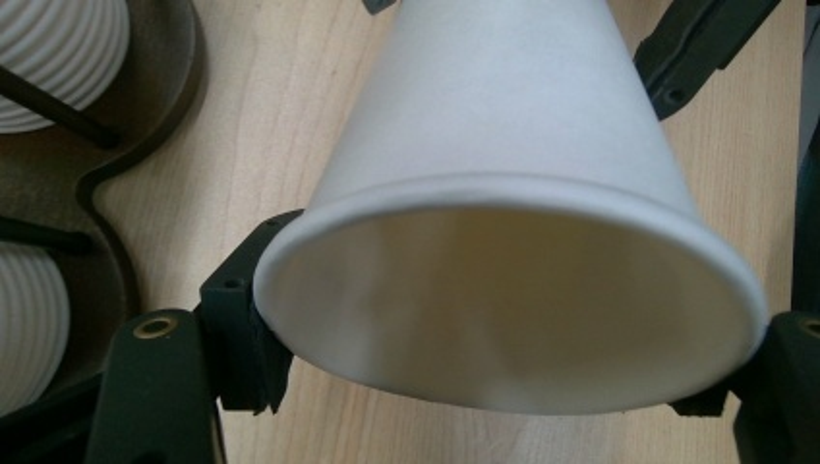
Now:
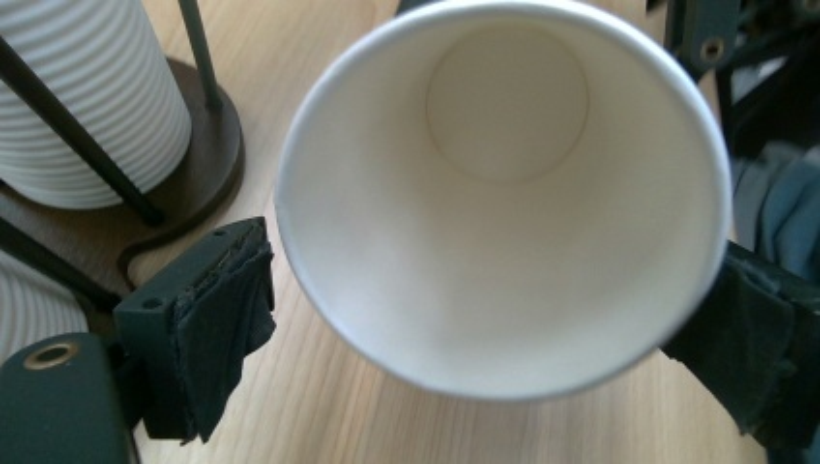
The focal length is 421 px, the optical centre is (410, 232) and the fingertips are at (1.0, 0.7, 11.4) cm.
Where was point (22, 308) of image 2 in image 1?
out of view
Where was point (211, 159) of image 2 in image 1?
[163, 53]
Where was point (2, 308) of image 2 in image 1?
out of view
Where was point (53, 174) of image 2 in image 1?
out of view
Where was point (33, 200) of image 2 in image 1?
out of view
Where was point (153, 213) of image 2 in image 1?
[103, 133]
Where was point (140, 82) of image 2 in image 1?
out of view
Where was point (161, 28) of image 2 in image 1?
out of view
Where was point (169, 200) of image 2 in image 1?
[119, 114]
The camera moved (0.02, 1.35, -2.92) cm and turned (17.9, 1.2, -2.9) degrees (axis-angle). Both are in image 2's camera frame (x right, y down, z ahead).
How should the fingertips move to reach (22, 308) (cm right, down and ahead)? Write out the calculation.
Same point in image 1: out of view, so can't triangulate
Depth ≈ 11.9 cm
Right of the camera = (x - centre x) × depth / focal length = (22 - 410) × 11.9 / 421 = -11.0 cm
Down from the camera = (y - centre y) × depth / focal length = (308 - 232) × 11.9 / 421 = 2.1 cm
Offset = (right, down, depth) - fingertips = (-11.0, 2.1, 11.9) - (1.0, 0.7, 11.4) = (-12.0, 1.4, 0.5) cm
Between the fingers? no
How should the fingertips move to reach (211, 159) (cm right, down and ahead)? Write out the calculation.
Same point in image 1: (163, 53)
Lens distortion: small
With the camera's turn undone = (163, 53) rotated by (-17.9, -1.2, 2.9) degrees = (177, 182)
Disparity in x = 177 - 211 = -34 px
Pixels from centre = 177 - 410 = -233 px
Depth = (focal length × move right - pixels from centre × move ahead) / disparity = (421 × 0.02 - (-233) × (-2.92)) / (-34) = (8.42 - 680.36) / (-34) = -671.94 / (-34) = 19.8 cm
Right of the camera = (x - centre x) × depth / focal length = (211 - 410) × 19.8 / 421 = -9.4 cm
Down from the camera = (y - centre y) × depth / focal length = (159 - 232) × 19.8 / 421 = -3.4 cm
Offset = (right, down, depth) - fingertips = (-9.4, -3.4, 19.8) - (1.0, 0.7, 11.4) = (-10.4, -4.1, 8.4) cm
Between the fingers? no
